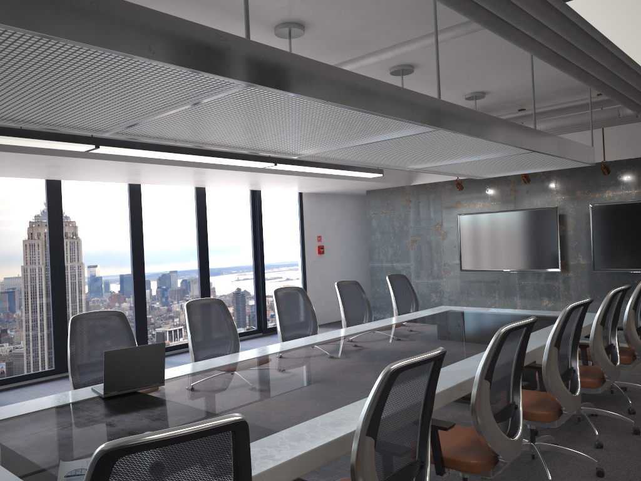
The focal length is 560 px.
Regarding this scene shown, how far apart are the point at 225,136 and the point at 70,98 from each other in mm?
1172

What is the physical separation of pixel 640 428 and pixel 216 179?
5719 millimetres

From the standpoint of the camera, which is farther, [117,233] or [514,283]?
[514,283]

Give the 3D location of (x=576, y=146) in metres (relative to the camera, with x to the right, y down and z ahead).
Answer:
(2.59, -0.94, 5.60)

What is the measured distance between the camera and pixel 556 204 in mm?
8241

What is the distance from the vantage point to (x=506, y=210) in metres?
8.62

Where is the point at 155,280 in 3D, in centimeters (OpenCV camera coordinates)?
(-246, 59, 827)

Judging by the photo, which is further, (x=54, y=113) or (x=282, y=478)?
(x=54, y=113)

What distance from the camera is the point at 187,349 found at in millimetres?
8576

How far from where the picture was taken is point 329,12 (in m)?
4.26

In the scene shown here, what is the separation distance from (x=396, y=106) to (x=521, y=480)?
2.50m

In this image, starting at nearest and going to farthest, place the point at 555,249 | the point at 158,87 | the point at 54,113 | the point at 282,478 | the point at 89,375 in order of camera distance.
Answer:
the point at 282,478
the point at 158,87
the point at 54,113
the point at 89,375
the point at 555,249

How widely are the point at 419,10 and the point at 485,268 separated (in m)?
5.44

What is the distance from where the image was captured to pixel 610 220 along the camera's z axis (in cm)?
764

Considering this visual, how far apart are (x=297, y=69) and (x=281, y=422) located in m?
1.68

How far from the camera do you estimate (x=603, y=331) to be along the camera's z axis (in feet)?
13.6

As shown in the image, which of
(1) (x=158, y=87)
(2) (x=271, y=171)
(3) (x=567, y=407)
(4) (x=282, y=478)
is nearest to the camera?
(4) (x=282, y=478)

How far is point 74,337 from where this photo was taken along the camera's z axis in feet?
12.7

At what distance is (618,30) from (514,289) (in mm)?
6752

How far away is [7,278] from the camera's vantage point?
6.78 metres

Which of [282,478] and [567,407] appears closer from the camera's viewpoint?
[282,478]

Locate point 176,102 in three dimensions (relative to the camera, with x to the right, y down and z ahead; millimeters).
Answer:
(-705, -678, 2726)

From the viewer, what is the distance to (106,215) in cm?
774
